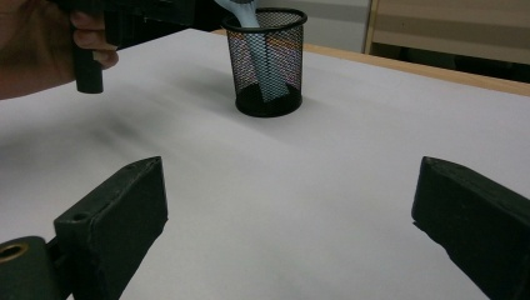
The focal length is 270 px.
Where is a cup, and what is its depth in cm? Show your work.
Location: (268, 63)
Edge pixels: (231, 62), (301, 62)
Span in pixels = 301 − 231 = 70 px
Real span ≈ 7.5 cm
Distance from the camera = focal length × real span ÷ span in pixels = 270 × 7.5 ÷ 70 = 28.9 cm
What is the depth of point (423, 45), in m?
1.28
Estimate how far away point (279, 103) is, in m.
0.30
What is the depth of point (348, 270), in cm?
16.5
